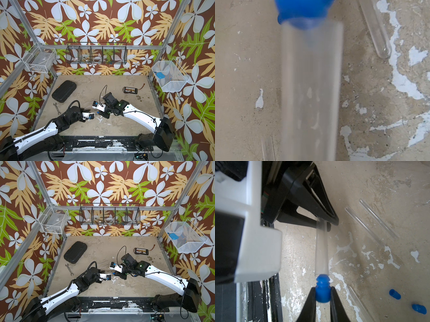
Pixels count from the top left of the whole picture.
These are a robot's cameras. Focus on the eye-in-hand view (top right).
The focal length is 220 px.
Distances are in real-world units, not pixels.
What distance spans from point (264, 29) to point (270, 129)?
6.37 inches

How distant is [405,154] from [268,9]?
30.0 cm

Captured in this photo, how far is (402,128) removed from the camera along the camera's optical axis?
19.2 cm

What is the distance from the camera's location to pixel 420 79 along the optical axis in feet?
0.638

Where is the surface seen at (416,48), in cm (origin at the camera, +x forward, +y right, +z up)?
(20.4, 8.1, 2.4)

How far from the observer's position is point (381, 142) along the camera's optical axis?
200 mm

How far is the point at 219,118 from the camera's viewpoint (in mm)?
405

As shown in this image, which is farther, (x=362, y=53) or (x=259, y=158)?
(x=259, y=158)

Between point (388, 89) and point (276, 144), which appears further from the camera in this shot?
point (276, 144)

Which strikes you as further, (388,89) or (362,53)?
(362,53)

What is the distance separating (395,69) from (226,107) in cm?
31.4

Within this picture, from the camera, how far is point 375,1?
242 mm

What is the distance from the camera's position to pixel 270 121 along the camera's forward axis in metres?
0.305

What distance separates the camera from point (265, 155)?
29.4 centimetres

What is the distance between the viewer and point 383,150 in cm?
19.7

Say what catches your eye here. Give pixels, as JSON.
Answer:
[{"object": "clear tube", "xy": [309, 118]}]

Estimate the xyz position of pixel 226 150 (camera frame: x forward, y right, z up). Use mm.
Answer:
(362, -172, -118)

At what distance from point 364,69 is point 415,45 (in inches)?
1.95
